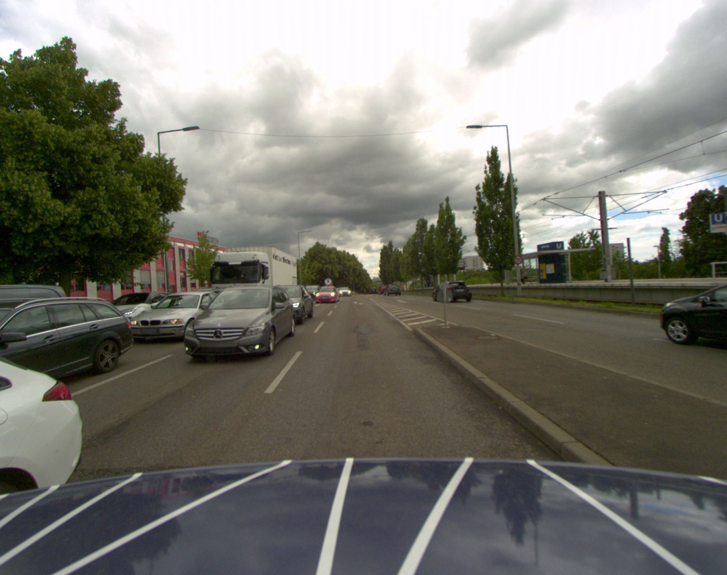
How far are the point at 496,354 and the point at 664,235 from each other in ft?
136

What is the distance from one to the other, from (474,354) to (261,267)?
489 inches

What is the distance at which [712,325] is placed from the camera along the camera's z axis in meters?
6.90

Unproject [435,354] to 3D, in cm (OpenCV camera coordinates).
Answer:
(149, 139, 746)

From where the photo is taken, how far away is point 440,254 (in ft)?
118

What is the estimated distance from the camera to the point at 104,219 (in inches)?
509

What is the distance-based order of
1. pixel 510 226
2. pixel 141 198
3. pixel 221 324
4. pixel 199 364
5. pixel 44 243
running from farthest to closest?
pixel 510 226, pixel 141 198, pixel 44 243, pixel 199 364, pixel 221 324

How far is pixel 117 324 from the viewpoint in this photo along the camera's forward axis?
6.97 m

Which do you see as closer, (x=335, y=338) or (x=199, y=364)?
(x=199, y=364)

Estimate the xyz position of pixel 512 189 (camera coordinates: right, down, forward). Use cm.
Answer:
(1025, -677, 2476)

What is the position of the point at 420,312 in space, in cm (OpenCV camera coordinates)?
(270, 124, 1723)

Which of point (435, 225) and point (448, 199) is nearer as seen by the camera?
point (448, 199)

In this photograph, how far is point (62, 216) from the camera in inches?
422

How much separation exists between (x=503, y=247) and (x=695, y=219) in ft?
109

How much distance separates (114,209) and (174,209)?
380cm

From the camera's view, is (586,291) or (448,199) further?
(448,199)

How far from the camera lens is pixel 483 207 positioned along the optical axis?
84.2ft

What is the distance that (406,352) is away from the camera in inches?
321

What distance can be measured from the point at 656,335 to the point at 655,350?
213 centimetres

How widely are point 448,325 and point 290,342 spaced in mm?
5680

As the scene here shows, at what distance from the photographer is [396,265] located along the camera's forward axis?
63.5 m

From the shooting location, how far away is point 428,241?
40.9 m

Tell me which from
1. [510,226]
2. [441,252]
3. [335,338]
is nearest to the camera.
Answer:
[335,338]
